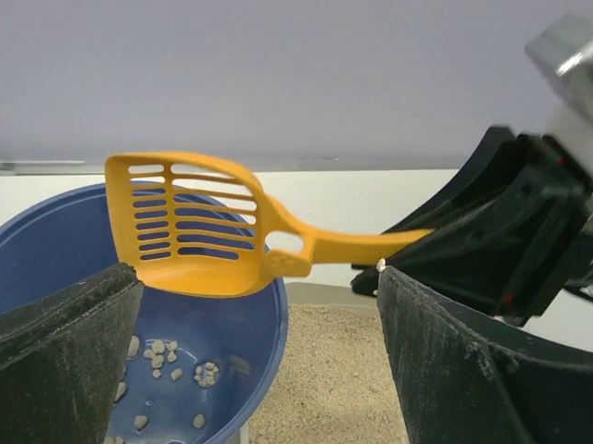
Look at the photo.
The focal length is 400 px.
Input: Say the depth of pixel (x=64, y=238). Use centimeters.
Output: 35.3 cm
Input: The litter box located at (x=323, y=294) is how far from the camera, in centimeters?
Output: 59.5 cm
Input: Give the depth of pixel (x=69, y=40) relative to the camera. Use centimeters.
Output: 55.7 cm
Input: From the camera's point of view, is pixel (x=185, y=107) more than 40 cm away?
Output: yes
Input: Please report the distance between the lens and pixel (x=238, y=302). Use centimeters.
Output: 40.8 cm
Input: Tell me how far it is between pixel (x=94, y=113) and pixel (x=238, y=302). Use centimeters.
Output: 46.3 cm
